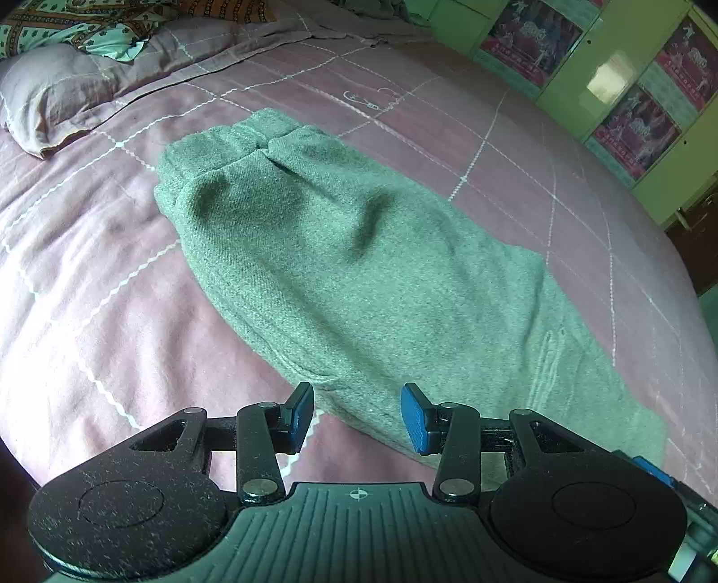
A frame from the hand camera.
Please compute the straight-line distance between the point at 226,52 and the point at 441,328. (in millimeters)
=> 495
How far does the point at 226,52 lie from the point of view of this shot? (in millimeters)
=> 369
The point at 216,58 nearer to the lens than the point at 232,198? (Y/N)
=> N
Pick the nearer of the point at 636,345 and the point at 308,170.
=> point at 308,170
